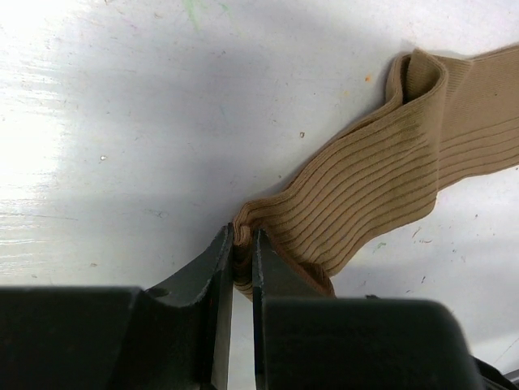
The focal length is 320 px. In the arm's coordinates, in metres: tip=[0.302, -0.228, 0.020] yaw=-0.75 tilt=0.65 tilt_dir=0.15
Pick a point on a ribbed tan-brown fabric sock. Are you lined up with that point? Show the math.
Ribbed tan-brown fabric sock: at (446, 126)
Spot straight below the gripper: (245, 234)
Gap right in the image ≈ 0.132 m
Gap up in the image ≈ 0.042 m
Image right, in the arm's axes = (cos(yaw), sin(yaw)) = (cos(-0.75), sin(-0.75)) = (0.732, -0.682)
Image up, in the arm's axes = (-sin(yaw), cos(yaw)) = (0.682, 0.732)
Move = gap right · image right + gap up · image up = 0.132 · (0.732, -0.682) + 0.042 · (0.682, 0.732) = (0.125, -0.059) m
Target = tip + move = (0.302, -0.228) + (0.125, -0.059) = (0.427, -0.287) m
Length of the move = √(0.125² + (-0.059)²) = 0.138 m
Lined up (within 0.02 m)? 0.138 ≥ 0.02, so no
